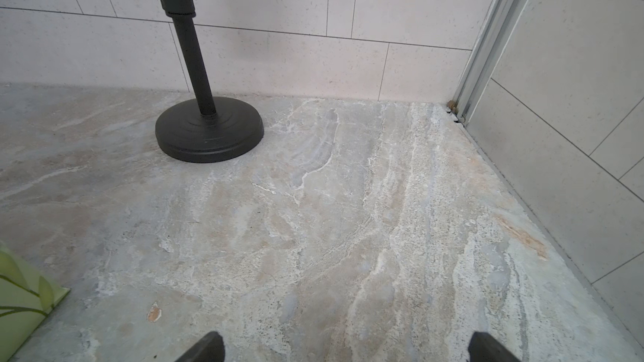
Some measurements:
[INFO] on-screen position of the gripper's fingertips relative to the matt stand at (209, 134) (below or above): Below.
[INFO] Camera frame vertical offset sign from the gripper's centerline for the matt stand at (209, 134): Up.
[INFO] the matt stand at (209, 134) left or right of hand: Left.
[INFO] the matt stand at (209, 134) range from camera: 27.8 cm.
